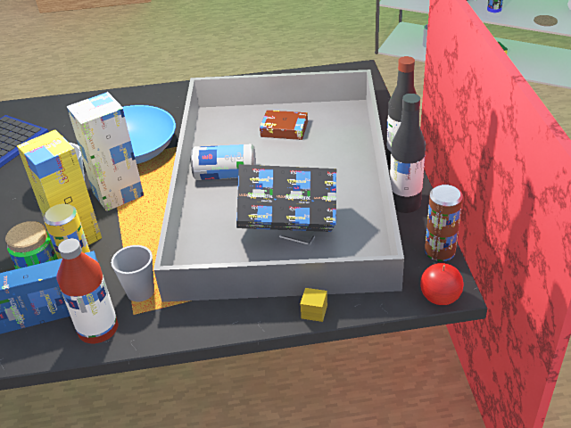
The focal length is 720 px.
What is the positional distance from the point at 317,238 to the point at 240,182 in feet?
0.570

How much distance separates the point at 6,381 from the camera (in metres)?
1.120

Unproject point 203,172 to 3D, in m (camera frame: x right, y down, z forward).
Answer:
(-0.158, -0.081, 1.414)

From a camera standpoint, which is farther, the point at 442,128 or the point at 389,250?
the point at 442,128

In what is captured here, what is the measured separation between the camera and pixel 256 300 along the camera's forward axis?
120.2cm

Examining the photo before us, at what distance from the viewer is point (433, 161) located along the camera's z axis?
187.1 centimetres

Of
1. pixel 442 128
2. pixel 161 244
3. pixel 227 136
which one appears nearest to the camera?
pixel 161 244

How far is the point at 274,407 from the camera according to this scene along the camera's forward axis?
5.880ft

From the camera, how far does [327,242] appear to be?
1292 millimetres

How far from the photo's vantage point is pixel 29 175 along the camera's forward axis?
124.8 centimetres

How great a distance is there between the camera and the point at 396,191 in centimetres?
132.1

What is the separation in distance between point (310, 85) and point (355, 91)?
0.102m

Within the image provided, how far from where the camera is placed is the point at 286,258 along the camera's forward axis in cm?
126.9

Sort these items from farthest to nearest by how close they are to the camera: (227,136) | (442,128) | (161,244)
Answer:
(442,128)
(227,136)
(161,244)

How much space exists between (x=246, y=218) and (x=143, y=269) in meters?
0.196

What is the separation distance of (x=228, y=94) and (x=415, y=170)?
53.9cm

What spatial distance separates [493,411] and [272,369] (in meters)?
0.566

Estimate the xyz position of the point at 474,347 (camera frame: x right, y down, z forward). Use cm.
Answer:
(45.2, 32.0, 172.1)

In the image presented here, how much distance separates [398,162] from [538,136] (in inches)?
9.46

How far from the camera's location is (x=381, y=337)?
6.355ft

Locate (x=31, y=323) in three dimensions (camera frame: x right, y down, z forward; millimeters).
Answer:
(-410, 177, 1187)

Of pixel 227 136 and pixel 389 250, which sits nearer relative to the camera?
pixel 389 250

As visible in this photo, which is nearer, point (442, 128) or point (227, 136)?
point (227, 136)
